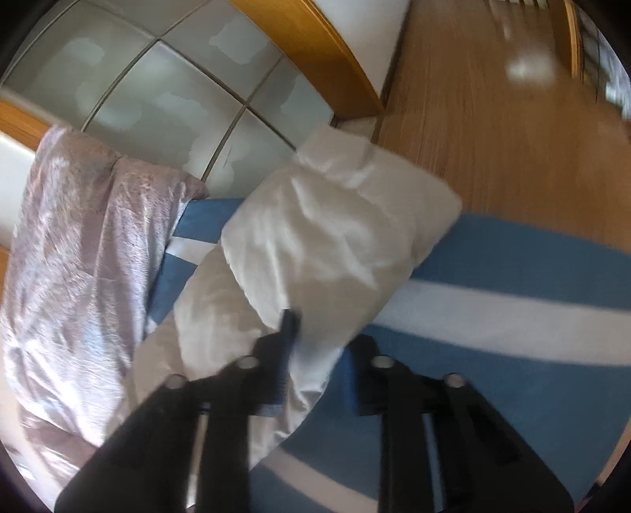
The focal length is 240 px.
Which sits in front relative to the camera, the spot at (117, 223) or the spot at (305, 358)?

spot at (305, 358)

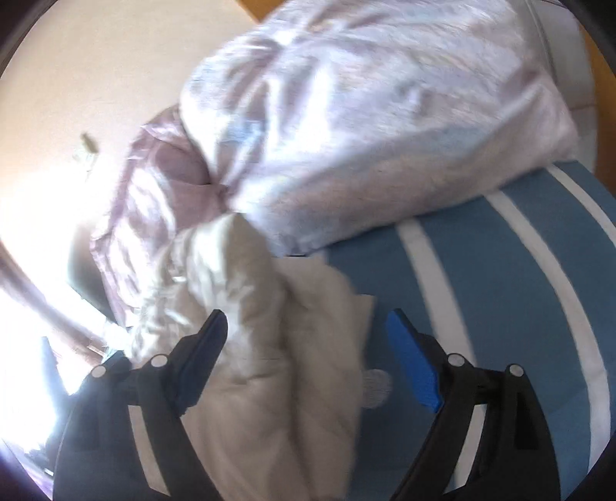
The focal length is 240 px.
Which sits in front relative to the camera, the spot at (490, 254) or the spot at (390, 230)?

spot at (490, 254)

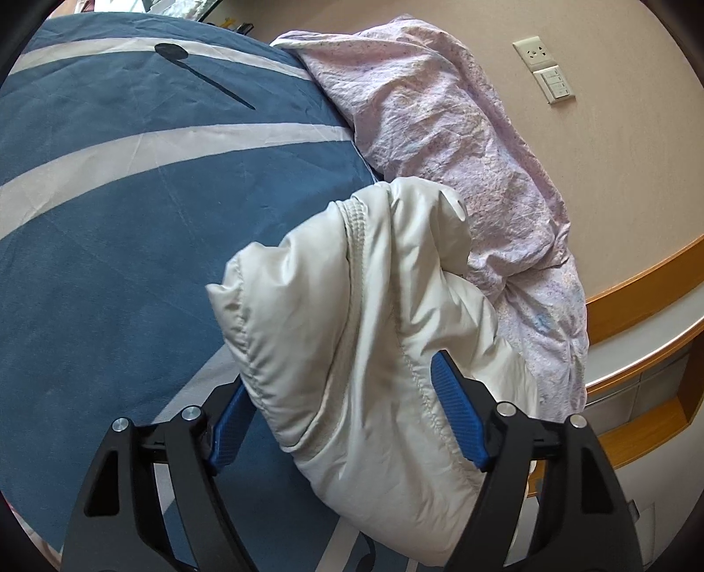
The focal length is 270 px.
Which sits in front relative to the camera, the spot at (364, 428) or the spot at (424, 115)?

spot at (364, 428)

